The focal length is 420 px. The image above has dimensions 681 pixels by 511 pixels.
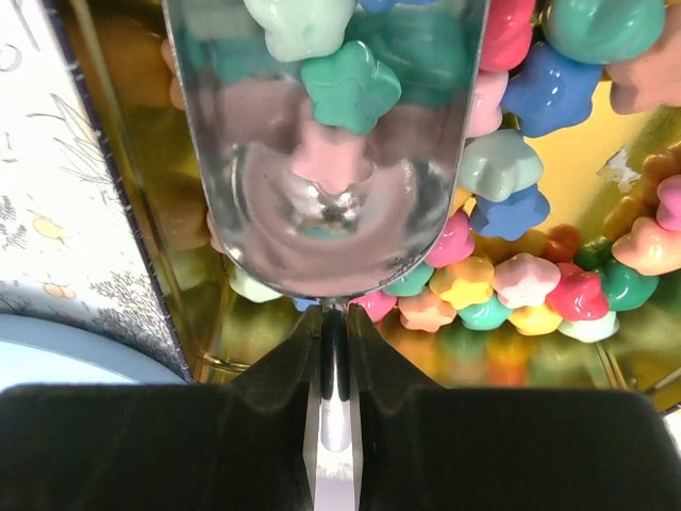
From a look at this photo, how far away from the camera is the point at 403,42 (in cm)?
9.0

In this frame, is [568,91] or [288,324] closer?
[568,91]

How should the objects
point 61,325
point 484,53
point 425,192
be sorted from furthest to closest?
point 61,325
point 425,192
point 484,53

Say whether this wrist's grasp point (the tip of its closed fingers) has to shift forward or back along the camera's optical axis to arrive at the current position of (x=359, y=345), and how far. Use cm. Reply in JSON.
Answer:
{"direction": "back", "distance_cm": 4.8}

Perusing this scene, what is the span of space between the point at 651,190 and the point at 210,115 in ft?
0.433

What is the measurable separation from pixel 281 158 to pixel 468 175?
2.00 inches

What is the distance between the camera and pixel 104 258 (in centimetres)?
18.6

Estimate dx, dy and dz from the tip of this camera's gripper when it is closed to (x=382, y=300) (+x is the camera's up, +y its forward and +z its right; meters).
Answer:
(0.004, 0.012, 0.017)

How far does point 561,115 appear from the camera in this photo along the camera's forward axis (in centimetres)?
10.2

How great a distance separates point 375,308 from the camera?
16.2cm

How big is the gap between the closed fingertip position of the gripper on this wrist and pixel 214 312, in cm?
4.8

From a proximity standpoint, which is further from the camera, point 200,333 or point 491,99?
point 200,333

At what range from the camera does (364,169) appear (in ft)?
0.365

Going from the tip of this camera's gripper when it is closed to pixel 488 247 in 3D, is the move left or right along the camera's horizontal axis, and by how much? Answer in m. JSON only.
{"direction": "right", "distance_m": 0.055}

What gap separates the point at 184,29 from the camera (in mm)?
86

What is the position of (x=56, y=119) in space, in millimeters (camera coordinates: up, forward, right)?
(46, 136, -93)

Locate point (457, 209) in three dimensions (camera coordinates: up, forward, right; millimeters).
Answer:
(16, 130, 36)

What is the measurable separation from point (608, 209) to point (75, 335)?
24.1cm

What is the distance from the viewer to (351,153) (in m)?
0.108

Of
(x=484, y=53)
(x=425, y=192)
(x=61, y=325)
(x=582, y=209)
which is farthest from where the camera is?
(x=61, y=325)

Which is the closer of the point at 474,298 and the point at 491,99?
the point at 491,99

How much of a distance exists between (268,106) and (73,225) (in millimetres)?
118

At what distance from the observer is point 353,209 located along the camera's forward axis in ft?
0.377

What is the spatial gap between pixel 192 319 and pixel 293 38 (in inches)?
3.79

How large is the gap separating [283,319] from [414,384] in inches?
3.77

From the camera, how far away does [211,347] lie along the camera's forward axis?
155 mm

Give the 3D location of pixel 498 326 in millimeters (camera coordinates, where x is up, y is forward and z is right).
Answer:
(-27, 170, 64)
